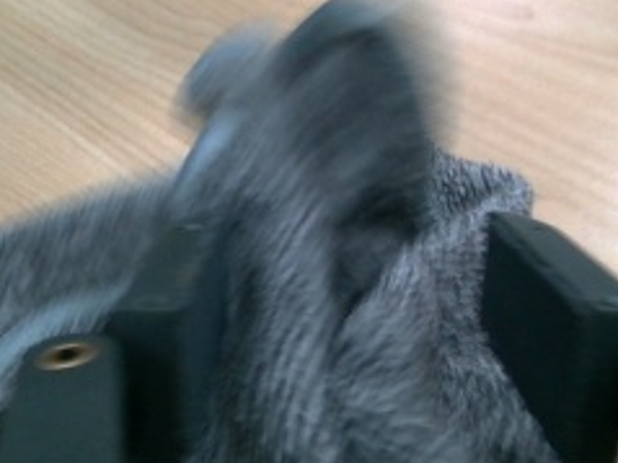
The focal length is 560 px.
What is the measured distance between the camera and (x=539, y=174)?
0.589 ft

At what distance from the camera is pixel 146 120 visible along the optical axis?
0.655ft

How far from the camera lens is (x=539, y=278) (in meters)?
0.078

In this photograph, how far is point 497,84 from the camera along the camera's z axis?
8.17 inches

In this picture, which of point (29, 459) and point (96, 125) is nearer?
point (29, 459)

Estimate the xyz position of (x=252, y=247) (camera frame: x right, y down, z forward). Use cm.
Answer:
(-1.0, 0.3, 10.3)

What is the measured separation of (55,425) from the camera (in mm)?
56

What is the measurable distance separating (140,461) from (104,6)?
0.755 ft

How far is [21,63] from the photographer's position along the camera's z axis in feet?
0.728

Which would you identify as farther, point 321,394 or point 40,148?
point 40,148

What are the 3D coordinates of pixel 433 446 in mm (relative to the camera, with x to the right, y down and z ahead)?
(22, 39, 102)

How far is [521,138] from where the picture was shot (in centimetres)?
19.0

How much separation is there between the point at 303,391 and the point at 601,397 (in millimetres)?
47

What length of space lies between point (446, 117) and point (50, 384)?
16.6 cm

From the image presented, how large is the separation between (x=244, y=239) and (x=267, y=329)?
0.017 m

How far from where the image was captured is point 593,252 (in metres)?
0.161

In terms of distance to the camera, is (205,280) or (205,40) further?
(205,40)

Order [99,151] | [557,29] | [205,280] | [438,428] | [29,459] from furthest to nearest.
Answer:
1. [557,29]
2. [99,151]
3. [438,428]
4. [205,280]
5. [29,459]

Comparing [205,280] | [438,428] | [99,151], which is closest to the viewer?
[205,280]

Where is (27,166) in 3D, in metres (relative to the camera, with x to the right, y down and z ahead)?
(-0.094, -0.022, 0.186)

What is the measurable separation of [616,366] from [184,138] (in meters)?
0.156

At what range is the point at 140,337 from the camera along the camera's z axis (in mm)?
69

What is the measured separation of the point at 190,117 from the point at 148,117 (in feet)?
0.049
